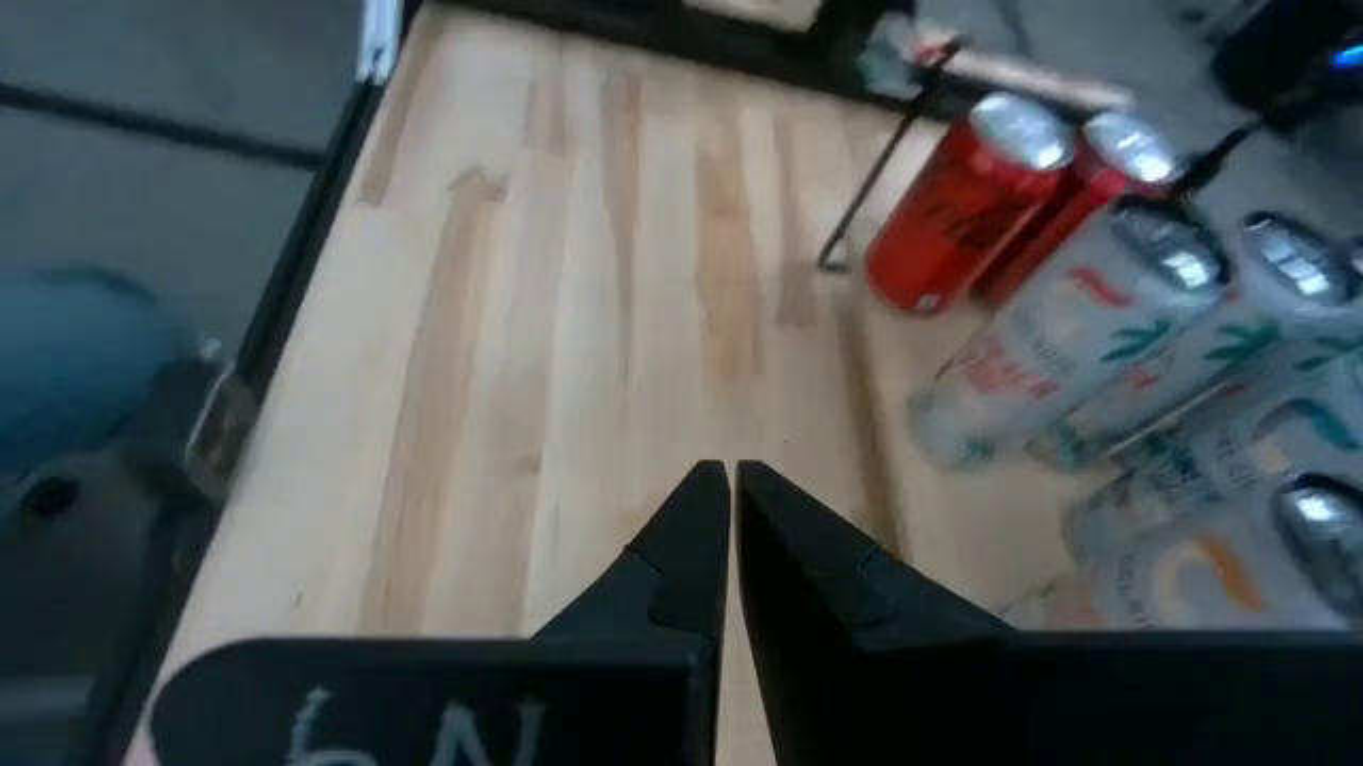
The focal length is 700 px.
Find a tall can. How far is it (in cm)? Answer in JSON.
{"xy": [991, 173], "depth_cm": 34.6}
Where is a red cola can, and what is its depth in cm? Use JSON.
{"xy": [1123, 162], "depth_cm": 36.3}
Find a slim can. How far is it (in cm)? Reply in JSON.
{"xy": [1251, 567], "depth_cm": 20.4}
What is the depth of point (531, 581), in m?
0.334
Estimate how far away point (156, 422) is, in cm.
27.8
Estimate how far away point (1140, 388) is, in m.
0.336
